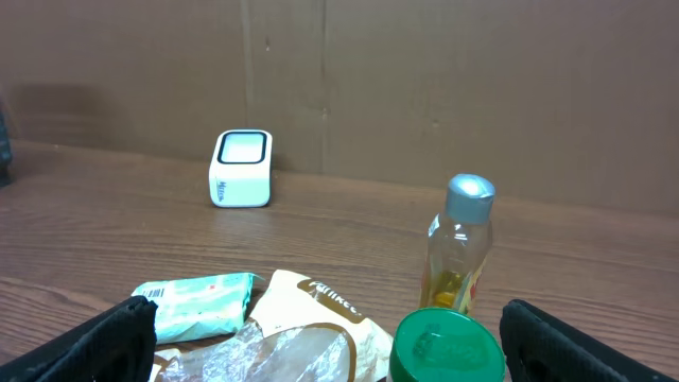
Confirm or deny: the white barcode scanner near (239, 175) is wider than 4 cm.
yes

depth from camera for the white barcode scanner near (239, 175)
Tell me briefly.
It's about 50.5 cm away.

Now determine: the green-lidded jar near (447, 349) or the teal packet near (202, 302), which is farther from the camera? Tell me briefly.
The teal packet is further away.

